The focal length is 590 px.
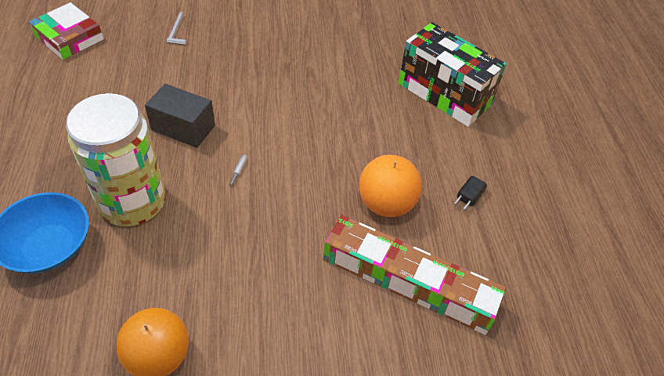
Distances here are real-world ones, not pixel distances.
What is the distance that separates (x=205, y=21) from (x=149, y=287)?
467 millimetres

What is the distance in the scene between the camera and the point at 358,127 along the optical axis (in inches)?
31.54

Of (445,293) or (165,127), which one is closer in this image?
(445,293)

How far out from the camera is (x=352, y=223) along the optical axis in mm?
656

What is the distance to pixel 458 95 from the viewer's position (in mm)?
791

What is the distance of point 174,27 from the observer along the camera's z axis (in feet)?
2.949

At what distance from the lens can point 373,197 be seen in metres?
0.671

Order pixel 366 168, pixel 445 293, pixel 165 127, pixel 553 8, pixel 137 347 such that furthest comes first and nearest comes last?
1. pixel 553 8
2. pixel 165 127
3. pixel 366 168
4. pixel 445 293
5. pixel 137 347

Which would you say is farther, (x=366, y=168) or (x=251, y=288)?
(x=366, y=168)

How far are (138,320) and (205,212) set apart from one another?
0.181 m

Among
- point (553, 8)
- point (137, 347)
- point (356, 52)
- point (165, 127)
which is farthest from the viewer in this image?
point (553, 8)

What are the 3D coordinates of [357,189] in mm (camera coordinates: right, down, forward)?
(32, 1, 735)

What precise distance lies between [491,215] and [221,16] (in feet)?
1.723

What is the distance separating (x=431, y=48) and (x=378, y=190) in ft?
0.795

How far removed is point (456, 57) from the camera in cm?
78.2

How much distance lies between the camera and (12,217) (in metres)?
0.654

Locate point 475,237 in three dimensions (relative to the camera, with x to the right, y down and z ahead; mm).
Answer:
(171, 59, 700)

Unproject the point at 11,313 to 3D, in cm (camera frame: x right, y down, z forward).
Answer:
(-33.2, 13.0, 60.9)

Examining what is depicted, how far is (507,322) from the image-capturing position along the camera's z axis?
63.5 cm

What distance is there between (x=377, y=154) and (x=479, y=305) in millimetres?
254

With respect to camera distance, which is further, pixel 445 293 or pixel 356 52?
pixel 356 52

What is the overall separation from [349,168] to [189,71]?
0.937 ft

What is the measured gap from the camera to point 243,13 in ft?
3.087
